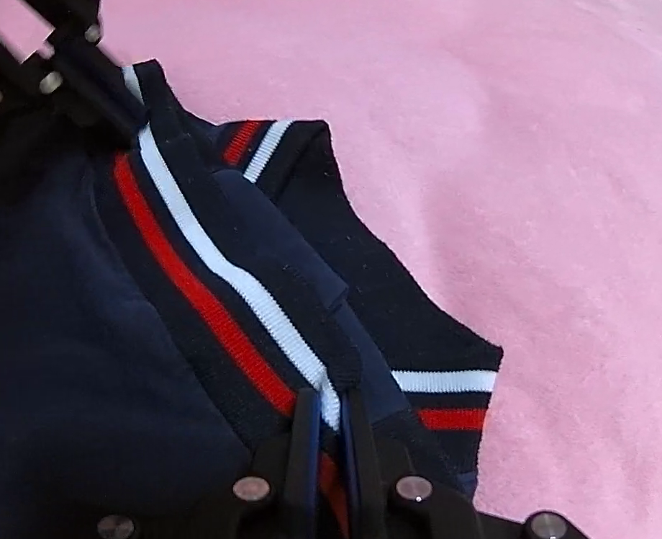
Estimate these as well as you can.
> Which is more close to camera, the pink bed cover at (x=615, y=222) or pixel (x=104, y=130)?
Pixel (x=104, y=130).
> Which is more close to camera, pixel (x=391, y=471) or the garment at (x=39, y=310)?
Pixel (x=391, y=471).
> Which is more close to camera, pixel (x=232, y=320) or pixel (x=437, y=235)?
Pixel (x=232, y=320).
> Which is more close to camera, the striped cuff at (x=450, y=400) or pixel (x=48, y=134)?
The striped cuff at (x=450, y=400).
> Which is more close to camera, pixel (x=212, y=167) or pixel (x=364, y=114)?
Pixel (x=212, y=167).
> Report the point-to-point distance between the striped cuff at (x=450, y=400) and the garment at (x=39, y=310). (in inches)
5.6 in.
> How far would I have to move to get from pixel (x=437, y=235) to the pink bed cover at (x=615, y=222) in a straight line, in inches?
4.2 in.
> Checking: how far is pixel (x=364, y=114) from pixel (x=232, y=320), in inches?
5.1 in.
